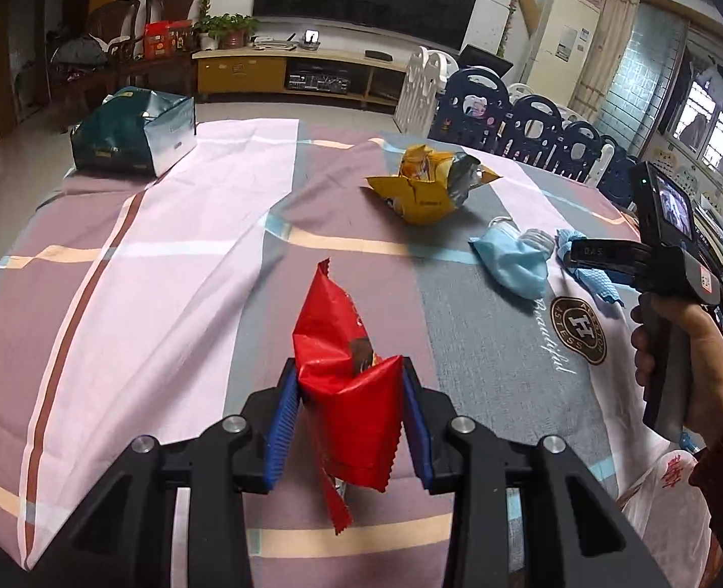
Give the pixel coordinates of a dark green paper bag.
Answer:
(132,133)

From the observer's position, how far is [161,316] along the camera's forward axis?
169 millimetres

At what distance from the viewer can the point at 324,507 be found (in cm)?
12.3

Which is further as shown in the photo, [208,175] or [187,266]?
[208,175]

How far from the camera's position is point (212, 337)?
6.36 inches

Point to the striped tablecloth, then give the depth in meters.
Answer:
(183,247), 0.209 meters

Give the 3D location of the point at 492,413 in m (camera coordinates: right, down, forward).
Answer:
(0.083, 0.075, 0.174)

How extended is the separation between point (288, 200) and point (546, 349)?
245mm

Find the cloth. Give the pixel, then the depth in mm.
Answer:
(597,282), 273 mm

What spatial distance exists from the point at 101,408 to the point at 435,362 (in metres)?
0.21

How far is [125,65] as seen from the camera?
1.21 meters

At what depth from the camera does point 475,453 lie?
6.4 centimetres

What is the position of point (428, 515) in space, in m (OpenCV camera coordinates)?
(0.036, 0.114, 0.128)

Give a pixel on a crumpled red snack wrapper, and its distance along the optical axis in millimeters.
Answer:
[341, 369], 113 millimeters

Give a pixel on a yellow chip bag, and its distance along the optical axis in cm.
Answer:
(423, 184), 23.4 cm

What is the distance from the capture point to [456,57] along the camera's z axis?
195.1 centimetres

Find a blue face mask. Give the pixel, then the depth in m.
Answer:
(512, 262), 0.238 m

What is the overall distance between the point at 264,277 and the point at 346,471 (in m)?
0.14

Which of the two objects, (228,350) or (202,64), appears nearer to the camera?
(228,350)

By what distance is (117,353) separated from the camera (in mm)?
144

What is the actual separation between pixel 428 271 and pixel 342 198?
10.9 cm

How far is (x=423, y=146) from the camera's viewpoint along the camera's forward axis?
0.901ft

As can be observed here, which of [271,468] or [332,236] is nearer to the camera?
[271,468]
